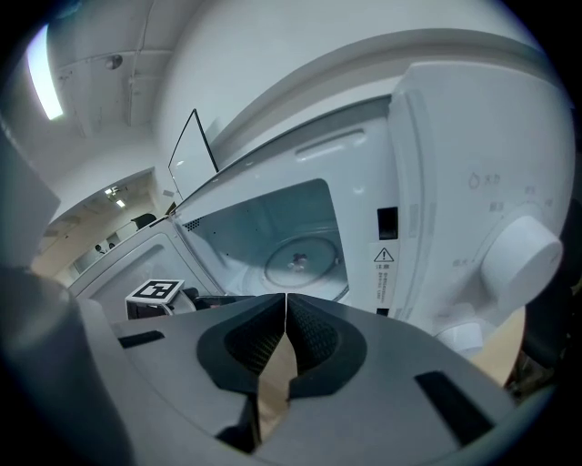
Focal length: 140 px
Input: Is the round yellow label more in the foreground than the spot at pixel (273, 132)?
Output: The camera can't see the round yellow label from here.
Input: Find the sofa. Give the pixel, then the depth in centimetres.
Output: This photo doesn't show any sofa.
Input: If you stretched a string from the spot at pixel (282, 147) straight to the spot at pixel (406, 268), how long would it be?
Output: 12.0 cm
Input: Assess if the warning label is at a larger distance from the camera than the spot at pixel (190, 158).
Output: No
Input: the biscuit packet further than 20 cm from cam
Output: I don't see the biscuit packet anywhere in the frame.
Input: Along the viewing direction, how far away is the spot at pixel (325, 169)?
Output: 7.6 cm
